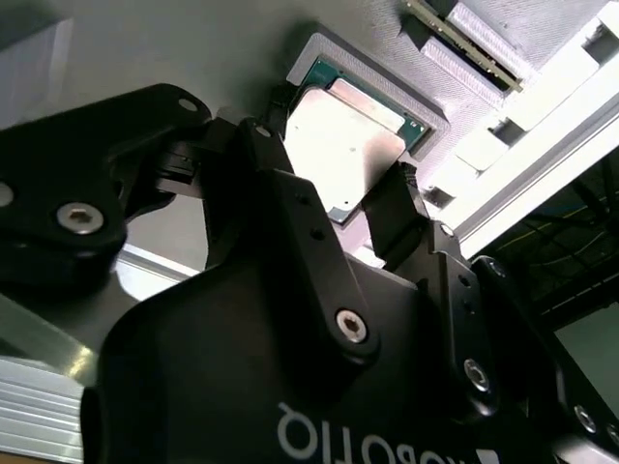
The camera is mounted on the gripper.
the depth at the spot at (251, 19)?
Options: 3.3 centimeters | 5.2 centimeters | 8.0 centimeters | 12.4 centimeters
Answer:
12.4 centimeters
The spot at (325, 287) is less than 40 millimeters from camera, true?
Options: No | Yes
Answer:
No
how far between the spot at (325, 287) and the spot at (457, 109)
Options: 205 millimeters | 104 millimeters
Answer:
104 millimeters
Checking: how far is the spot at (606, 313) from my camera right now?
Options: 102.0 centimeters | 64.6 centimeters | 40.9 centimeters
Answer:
102.0 centimeters
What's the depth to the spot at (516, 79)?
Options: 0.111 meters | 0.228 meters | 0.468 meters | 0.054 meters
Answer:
0.111 meters
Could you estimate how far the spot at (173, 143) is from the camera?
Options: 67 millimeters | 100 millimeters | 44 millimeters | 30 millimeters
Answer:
100 millimeters
